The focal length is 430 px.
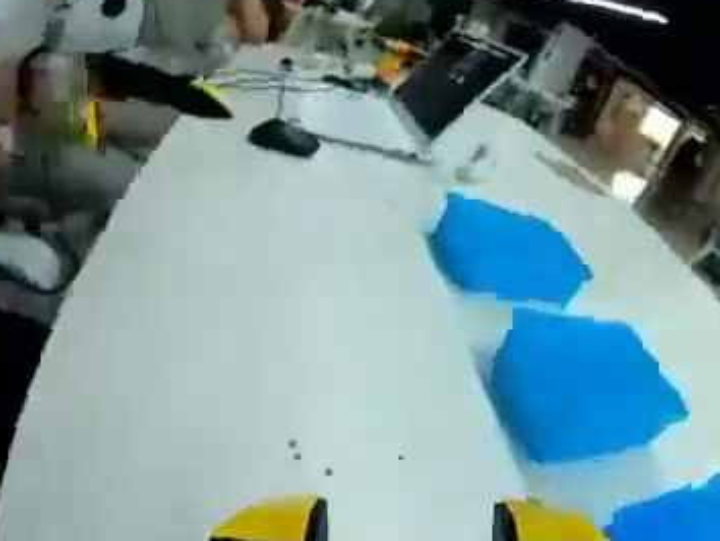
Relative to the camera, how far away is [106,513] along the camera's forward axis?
165 millimetres

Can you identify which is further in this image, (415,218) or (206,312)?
(415,218)

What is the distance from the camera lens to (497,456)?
270 mm

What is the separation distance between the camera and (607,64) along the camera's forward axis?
3792 millimetres

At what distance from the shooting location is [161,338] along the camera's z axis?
10.53 inches

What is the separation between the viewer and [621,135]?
13.006ft

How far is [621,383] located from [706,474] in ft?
0.558

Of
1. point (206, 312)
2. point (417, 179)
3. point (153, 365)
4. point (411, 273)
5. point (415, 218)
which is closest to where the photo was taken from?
point (153, 365)

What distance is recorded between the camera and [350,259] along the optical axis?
40.8 centimetres

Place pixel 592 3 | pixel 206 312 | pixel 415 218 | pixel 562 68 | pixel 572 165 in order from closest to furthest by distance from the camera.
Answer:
pixel 206 312, pixel 415 218, pixel 572 165, pixel 592 3, pixel 562 68

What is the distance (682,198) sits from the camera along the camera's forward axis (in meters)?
3.596

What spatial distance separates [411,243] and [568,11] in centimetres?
496.2

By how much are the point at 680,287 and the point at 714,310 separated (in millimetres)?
122

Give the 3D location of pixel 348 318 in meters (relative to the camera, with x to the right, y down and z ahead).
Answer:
(-0.009, 0.038, 0.342)

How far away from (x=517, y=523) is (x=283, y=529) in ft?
0.181

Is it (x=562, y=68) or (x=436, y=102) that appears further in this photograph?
(x=562, y=68)

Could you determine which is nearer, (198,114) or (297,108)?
(198,114)

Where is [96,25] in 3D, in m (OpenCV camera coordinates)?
(-0.211, -0.193, 0.250)

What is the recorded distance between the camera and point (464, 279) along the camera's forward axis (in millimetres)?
425

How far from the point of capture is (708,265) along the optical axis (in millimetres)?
2016

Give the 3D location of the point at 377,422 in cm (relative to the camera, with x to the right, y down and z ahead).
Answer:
(1.0, 9.8, 26.8)

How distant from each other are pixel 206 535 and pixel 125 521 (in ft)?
0.144

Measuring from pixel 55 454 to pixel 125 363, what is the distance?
78 mm
